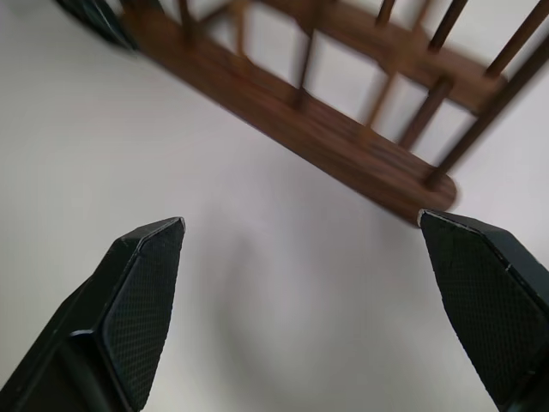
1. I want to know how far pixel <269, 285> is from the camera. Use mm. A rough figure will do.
142 millimeters
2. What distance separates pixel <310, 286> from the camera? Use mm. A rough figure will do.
144 millimeters
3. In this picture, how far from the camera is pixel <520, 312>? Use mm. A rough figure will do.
62 millimeters
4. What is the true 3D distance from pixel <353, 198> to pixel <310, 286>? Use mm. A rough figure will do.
52 millimeters
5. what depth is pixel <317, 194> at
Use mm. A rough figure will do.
169 millimeters
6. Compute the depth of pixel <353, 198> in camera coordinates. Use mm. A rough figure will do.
170 millimeters
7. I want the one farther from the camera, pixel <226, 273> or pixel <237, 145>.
pixel <237, 145>
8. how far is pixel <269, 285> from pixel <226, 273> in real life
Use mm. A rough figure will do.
19 millimeters
